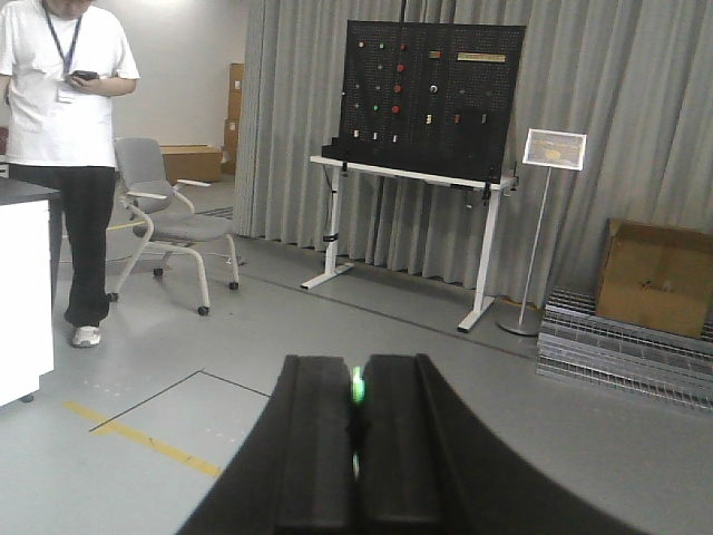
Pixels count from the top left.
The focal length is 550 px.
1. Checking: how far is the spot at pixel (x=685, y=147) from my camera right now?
3.1 m
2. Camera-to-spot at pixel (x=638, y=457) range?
2.1 m
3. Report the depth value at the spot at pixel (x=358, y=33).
3.1 m
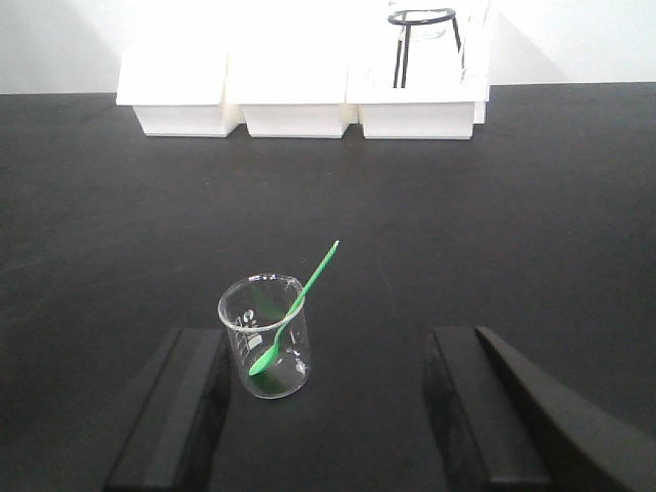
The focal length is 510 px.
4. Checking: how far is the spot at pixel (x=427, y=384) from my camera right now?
0.1 m
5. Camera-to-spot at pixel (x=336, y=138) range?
0.6 m
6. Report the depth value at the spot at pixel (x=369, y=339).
0.3 m
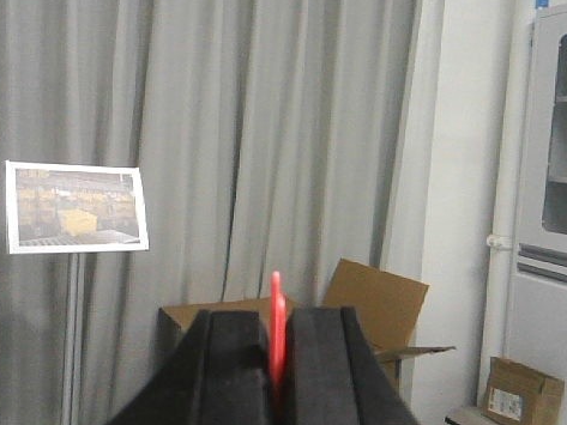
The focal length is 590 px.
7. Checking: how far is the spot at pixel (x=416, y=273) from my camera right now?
2.2 m
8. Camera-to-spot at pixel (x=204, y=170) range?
1.9 m
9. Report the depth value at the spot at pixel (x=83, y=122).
1.7 m
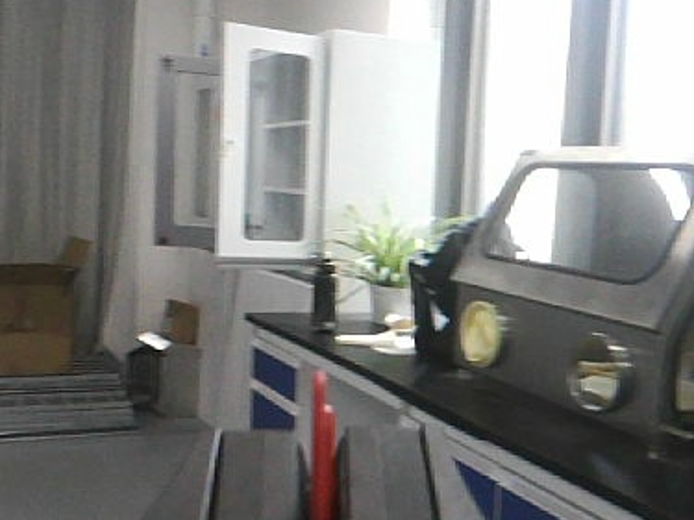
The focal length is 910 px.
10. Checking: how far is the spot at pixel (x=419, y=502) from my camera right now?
0.1 m
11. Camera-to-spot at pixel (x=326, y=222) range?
3.2 m
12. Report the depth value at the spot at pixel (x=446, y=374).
2.2 m
